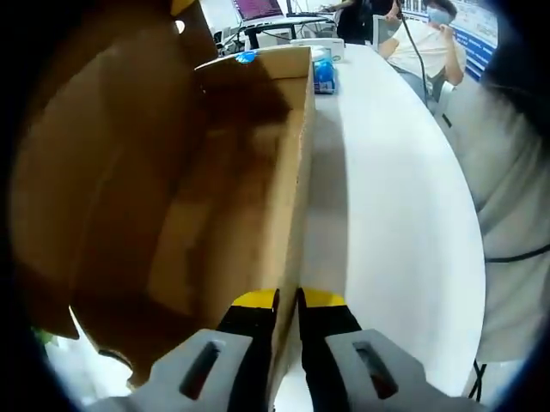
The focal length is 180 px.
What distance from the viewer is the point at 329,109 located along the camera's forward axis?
0.693 ft

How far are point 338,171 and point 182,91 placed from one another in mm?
202

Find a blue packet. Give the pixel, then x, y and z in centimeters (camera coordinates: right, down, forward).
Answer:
(323,76), at (5.4, -18.7, 20.2)

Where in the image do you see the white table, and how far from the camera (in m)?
(387, 189), 0.148 m

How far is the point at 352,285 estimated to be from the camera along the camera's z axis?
0.118m

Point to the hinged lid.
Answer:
(78,171)

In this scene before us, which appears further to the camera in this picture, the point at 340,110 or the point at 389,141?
the point at 340,110

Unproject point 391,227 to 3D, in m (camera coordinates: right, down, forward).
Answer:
(0.088, 0.015, 0.132)

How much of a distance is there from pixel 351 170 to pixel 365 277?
9.8 cm

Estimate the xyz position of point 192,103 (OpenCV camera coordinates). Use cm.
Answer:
(-11.6, -13.2, 17.6)

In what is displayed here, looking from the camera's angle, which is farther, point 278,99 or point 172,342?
point 278,99

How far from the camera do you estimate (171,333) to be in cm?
10.8

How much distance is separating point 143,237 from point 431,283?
261mm

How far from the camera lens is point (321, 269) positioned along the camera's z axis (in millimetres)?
127

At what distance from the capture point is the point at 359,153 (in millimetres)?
170

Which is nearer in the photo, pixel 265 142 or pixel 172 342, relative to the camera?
pixel 172 342

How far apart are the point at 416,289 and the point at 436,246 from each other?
0.144 ft

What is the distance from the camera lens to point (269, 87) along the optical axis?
0.604 ft

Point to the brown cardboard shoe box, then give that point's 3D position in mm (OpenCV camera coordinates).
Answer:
(249, 171), at (-35, -37, 172)

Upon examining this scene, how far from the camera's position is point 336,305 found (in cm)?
8.2

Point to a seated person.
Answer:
(425, 43)

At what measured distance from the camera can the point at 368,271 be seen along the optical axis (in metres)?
0.120
